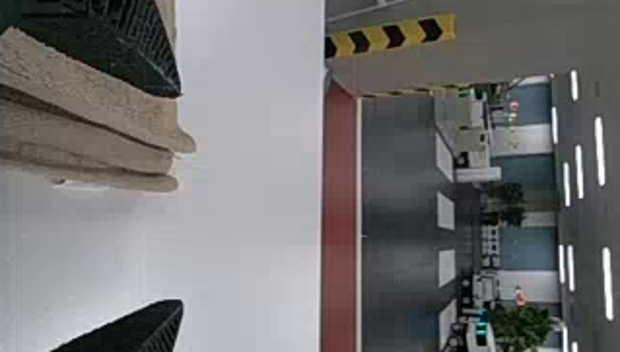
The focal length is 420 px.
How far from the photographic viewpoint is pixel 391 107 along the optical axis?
4.203 meters

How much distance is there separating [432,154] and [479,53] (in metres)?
4.040

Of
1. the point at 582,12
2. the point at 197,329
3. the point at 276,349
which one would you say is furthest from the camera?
the point at 582,12

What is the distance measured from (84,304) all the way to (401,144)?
438.5 cm

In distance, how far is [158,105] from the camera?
10.94 inches

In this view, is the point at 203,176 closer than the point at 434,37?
Yes

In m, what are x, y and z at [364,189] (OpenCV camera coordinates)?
(0.438, 0.110, 3.333)

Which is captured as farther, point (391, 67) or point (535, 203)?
point (535, 203)

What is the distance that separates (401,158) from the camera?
14.557 feet

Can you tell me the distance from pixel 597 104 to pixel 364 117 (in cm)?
637.9

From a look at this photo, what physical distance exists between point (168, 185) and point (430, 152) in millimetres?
5982

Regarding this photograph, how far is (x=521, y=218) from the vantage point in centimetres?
1159.0

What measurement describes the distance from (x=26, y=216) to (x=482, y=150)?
9119 millimetres

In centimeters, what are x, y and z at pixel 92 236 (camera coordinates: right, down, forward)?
(-12.2, 3.4, 24.7)

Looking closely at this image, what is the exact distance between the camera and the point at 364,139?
3.390 meters

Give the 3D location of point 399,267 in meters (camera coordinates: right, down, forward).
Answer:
(0.909, 0.925, 4.174)

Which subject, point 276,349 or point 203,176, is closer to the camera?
point 203,176

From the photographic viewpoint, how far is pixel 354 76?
2.656 metres

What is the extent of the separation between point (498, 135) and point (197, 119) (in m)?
12.960

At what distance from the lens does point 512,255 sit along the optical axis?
11.706 meters

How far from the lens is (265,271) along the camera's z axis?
1.291 feet

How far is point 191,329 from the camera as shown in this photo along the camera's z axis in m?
0.304

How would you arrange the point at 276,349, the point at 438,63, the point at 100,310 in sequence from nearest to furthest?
the point at 100,310 → the point at 276,349 → the point at 438,63
